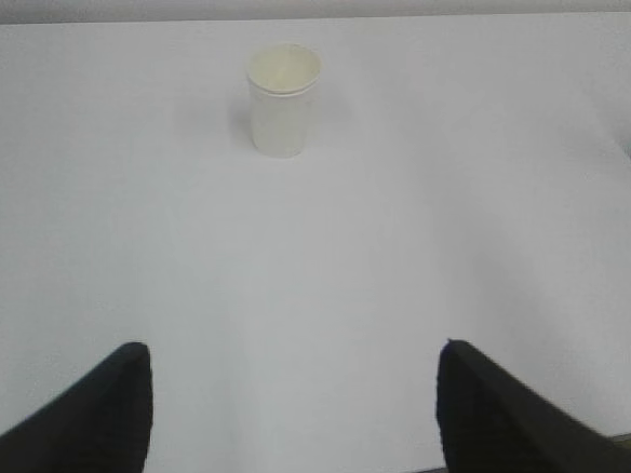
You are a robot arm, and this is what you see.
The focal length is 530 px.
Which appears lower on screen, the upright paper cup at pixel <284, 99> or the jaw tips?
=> The jaw tips
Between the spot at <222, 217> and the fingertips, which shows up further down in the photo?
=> The fingertips
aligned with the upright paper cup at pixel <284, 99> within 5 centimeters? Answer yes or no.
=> Yes
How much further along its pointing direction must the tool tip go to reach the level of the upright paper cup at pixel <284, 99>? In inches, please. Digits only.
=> 14.8
